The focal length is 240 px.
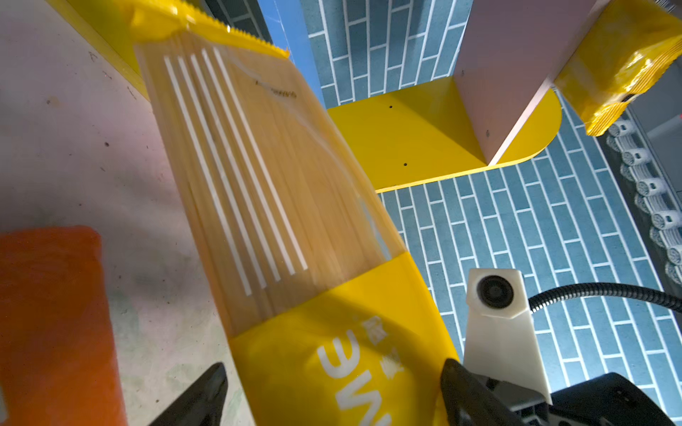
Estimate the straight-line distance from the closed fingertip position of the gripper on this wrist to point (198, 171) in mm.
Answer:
90

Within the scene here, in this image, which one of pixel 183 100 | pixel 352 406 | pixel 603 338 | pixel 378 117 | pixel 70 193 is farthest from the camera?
pixel 603 338

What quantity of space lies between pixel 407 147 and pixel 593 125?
0.240 meters

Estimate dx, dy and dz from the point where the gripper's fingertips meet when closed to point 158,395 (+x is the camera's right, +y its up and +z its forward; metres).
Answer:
(-0.137, -0.069, 0.095)

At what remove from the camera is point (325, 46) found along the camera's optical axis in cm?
50.1

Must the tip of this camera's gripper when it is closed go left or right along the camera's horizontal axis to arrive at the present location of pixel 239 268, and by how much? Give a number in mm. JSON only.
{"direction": "left", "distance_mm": 33}

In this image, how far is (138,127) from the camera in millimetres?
211

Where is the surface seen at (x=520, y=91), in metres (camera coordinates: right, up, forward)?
(0.235, 0.165, 0.298)

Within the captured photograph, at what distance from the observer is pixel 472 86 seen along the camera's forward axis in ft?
1.322

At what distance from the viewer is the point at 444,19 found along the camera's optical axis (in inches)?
19.04

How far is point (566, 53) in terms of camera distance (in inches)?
9.28

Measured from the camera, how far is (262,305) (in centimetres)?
8.5

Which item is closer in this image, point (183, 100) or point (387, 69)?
point (183, 100)

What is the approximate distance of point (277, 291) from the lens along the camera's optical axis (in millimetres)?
87

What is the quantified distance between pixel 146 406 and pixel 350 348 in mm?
191

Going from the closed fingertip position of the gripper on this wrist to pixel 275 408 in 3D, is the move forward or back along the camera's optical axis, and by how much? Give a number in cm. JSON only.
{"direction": "back", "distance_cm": 1.7}

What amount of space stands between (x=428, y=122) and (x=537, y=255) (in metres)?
0.450

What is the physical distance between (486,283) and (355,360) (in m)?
0.123

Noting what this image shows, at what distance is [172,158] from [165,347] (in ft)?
0.574

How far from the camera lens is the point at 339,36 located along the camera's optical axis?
1.587ft

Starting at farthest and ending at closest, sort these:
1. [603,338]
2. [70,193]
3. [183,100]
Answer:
[603,338] → [70,193] → [183,100]

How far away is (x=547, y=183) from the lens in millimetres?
635

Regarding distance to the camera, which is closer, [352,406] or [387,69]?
[352,406]

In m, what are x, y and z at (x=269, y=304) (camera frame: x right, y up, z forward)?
(-0.022, -0.024, 0.085)

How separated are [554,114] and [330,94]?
46.5cm

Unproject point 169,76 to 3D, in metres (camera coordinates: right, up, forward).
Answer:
(-0.072, 0.065, 0.107)
